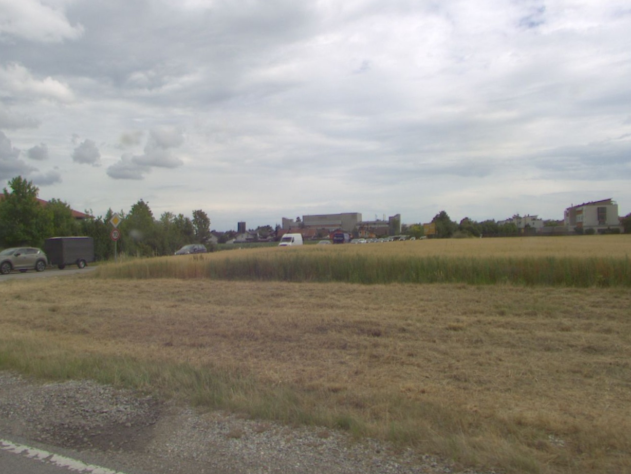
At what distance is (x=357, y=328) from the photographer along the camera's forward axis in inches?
369

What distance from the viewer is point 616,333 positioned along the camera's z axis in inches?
364

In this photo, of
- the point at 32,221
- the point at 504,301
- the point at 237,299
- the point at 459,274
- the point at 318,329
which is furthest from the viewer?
the point at 32,221

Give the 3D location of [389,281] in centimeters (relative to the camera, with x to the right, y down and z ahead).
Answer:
(259, 153, 1853)

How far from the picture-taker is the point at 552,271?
1739 centimetres

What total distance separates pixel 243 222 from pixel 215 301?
188 feet

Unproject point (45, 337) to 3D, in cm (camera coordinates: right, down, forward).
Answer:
(-461, 166, 812)

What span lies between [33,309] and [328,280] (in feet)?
34.1

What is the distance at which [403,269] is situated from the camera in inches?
750

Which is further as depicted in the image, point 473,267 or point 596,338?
point 473,267

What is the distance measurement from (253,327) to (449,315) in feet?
14.6

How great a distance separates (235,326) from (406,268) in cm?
1081

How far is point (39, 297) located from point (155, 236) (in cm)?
5084

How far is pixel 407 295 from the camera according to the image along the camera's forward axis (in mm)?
14288

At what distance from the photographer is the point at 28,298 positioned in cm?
1379

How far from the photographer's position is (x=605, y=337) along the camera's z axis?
8805mm

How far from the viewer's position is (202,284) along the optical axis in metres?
17.7

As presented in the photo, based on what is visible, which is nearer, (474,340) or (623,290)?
(474,340)

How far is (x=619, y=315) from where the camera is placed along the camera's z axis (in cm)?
1112

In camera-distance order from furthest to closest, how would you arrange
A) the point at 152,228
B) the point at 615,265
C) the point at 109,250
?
the point at 152,228, the point at 109,250, the point at 615,265

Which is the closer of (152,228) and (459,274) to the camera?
(459,274)

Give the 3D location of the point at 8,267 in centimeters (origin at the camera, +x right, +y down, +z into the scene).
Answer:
(-1935, 186, 2970)

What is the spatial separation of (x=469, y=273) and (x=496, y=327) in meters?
8.49
